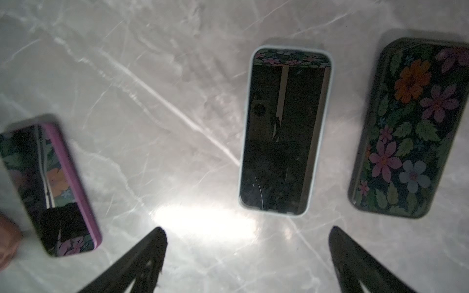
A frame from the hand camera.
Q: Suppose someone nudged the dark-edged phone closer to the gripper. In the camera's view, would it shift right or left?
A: left
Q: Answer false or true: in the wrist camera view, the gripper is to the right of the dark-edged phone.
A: false
